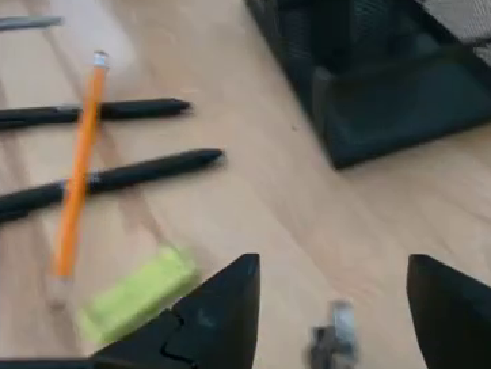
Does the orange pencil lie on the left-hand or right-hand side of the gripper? left
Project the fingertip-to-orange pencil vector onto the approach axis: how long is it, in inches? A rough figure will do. 4
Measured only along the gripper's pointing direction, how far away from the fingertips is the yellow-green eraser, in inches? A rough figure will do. 2
